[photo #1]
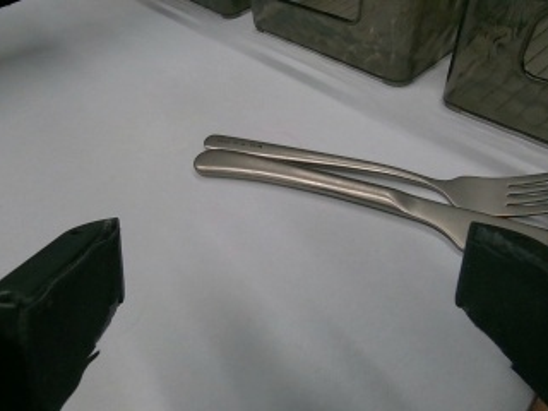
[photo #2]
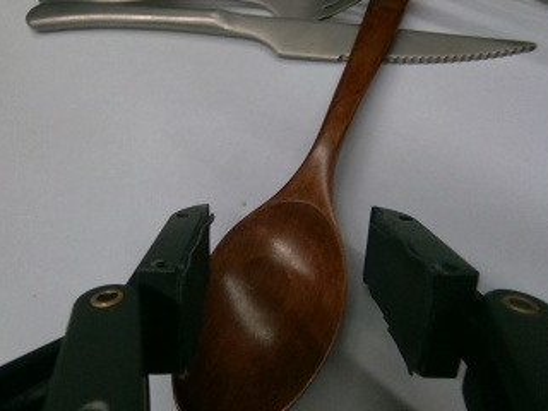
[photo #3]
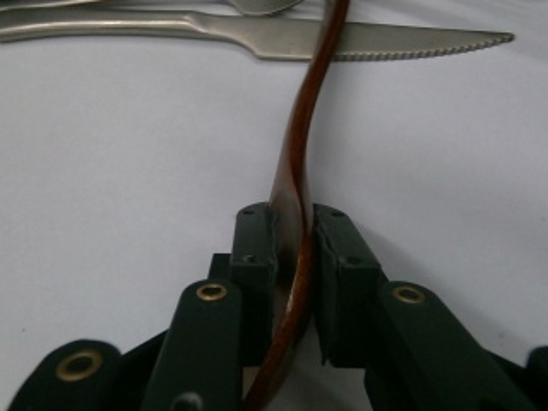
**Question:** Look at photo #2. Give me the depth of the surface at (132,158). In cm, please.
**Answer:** 14.1 cm

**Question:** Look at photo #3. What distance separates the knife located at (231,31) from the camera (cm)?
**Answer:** 15.6 cm

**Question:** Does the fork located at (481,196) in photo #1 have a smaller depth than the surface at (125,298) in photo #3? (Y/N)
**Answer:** N

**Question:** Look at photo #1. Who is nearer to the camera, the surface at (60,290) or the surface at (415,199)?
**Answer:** the surface at (60,290)

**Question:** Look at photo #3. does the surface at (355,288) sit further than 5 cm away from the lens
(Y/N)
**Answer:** Y

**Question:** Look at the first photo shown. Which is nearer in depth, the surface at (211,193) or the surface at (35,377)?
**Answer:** the surface at (35,377)

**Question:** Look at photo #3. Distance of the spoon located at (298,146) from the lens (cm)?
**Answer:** 11.1 cm

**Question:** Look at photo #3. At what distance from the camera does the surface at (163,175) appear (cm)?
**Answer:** 13.3 cm

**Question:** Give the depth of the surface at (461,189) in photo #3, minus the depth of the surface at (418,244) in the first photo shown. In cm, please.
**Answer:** -4.0 cm

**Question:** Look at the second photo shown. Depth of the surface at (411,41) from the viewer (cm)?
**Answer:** 15.0 cm

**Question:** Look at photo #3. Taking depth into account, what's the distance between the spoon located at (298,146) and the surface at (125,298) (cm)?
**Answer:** 7.3 cm

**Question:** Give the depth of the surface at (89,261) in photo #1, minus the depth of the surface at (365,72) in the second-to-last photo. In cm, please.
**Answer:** -6.7 cm

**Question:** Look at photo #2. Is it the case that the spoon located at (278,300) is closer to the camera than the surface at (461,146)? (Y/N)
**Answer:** Y

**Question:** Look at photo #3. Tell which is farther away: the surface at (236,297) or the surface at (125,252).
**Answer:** the surface at (125,252)

